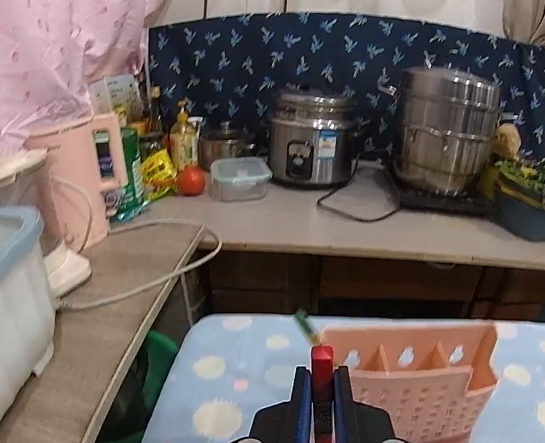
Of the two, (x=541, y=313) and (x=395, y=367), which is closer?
(x=395, y=367)

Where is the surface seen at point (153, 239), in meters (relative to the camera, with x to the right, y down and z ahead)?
(-0.235, 0.030, 0.700)

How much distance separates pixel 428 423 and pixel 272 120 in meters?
0.849

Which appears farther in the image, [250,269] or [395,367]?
[250,269]

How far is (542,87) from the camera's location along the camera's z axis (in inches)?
37.72

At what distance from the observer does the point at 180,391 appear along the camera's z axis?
440mm

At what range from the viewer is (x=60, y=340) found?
1.417 ft

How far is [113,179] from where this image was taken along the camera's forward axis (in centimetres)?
70.2

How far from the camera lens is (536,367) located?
1.395ft

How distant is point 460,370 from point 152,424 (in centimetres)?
36.2

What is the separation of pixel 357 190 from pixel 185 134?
1.775 ft

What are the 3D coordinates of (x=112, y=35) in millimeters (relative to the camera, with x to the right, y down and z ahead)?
(-491, -572, 932)

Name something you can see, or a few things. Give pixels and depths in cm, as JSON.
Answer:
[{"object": "counter", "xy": [380, 234], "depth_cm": 77.1}]

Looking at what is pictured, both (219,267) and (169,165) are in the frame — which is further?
(169,165)

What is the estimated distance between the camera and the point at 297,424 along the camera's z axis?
3.22 inches

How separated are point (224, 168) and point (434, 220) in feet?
1.827

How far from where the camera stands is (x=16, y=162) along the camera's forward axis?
0.466 meters

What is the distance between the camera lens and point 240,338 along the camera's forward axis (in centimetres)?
53.8
